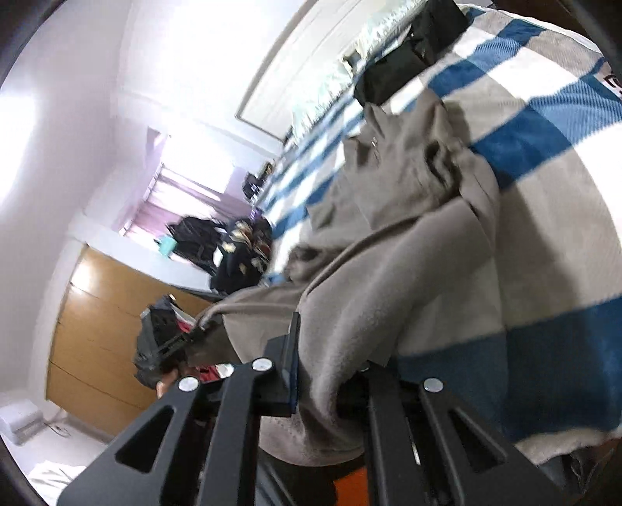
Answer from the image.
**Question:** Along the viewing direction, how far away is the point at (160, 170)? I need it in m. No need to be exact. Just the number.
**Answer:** 3.64

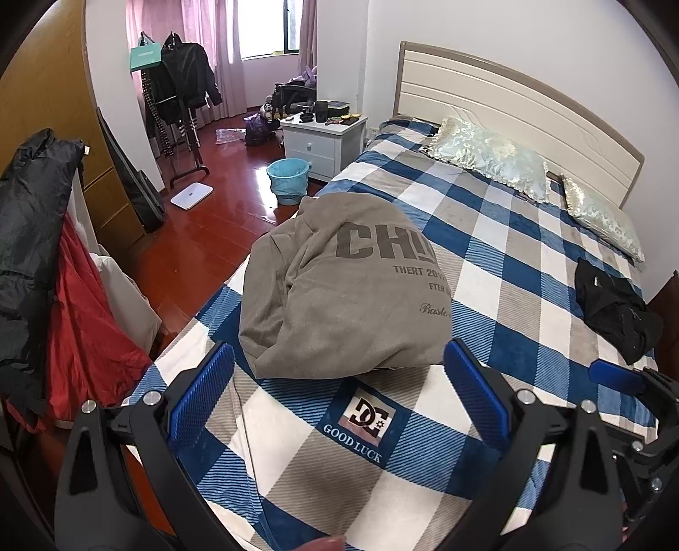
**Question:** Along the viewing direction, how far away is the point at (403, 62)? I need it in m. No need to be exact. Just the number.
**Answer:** 1.17

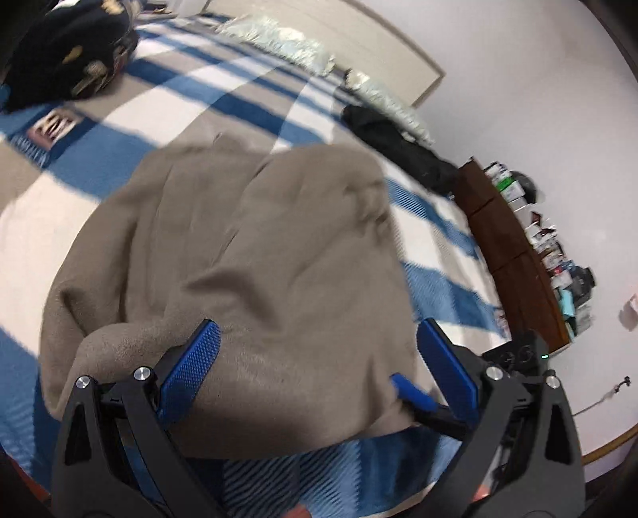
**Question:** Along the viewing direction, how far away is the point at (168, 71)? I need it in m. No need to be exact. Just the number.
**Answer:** 0.38

